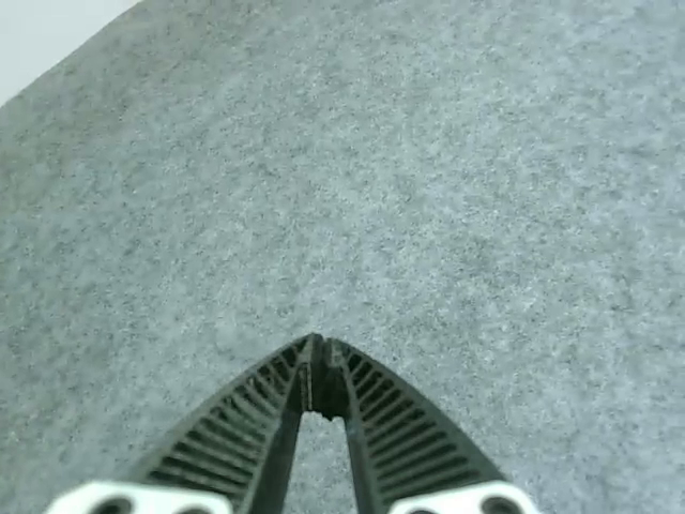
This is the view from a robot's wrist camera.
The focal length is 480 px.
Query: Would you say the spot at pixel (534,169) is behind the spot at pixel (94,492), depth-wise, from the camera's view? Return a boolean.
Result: true
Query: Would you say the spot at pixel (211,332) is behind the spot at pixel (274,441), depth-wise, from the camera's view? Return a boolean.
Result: true
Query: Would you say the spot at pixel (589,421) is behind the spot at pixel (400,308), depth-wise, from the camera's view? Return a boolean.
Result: false
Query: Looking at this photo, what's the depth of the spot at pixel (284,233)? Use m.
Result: 0.261
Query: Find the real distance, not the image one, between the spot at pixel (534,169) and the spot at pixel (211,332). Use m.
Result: 0.183
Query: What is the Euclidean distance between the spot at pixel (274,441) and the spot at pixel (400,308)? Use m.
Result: 0.136
